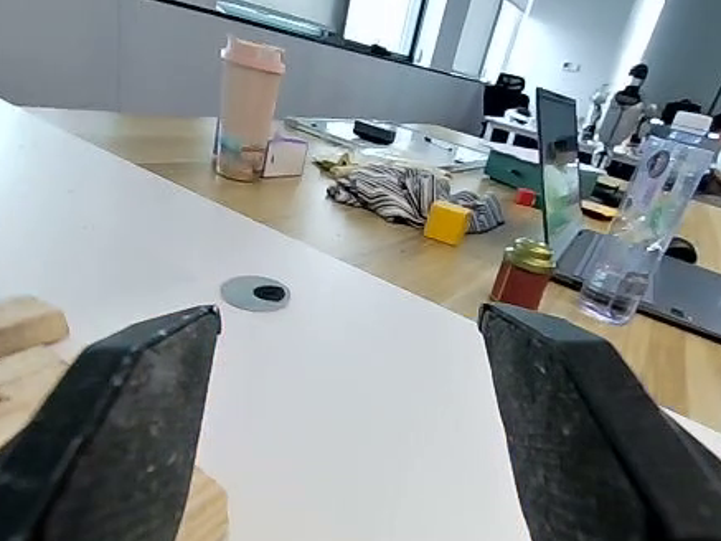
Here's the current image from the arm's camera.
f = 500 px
How far back from the lens is the surface at column 282, row 230? I need it in cm. Just the number.
Answer: 61.5
Give me the direct distance from the surface at column 282, row 230 to the surface at column 264, row 155. I need it in cm. Just the number.
Answer: 21.3
Looking at this photo, what's the depth of the surface at column 598, row 291? I need it in cm. Just the number.
Answer: 57.1
Where along the depth axis is the surface at column 393, row 167, counting from the camera? I need it in cm. Just the number.
Answer: 84.5
What depth does the camera see the surface at column 264, row 155 at? I need it in cm. Just the number.
Answer: 77.8
Under 11 cm from the camera, the surface at column 581, row 334? Return a boolean.
Answer: true
From this vantage point, how far off is the surface at column 141, row 477? I need it in cm. Just the number.
Answer: 6.6
Please tell me the depth of the surface at column 101, row 404 as seen from the camera. I need it in cm. Just the number.
Answer: 5.9
